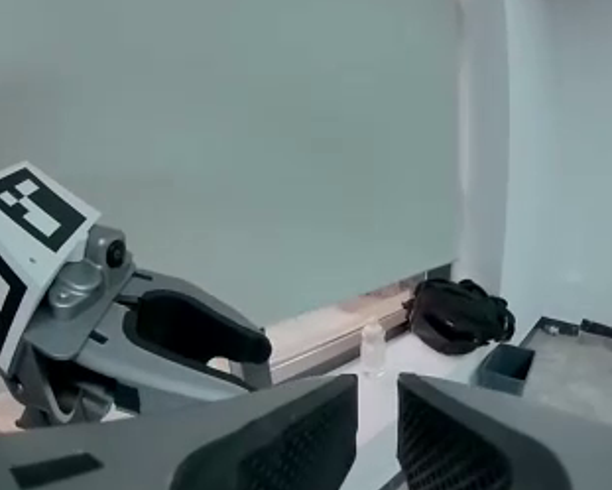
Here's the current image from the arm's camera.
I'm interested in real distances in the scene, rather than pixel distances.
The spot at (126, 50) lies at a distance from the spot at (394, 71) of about 73.3 centimeters.
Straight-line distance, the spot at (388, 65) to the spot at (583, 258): 189.7 centimeters.
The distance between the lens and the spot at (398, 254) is 94.9 centimeters.
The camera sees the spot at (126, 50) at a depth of 47.5 centimeters.
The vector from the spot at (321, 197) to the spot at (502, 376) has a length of 96.5 centimeters.
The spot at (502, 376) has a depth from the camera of 93.4 centimeters.
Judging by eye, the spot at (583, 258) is 148.2 centimeters from the camera.
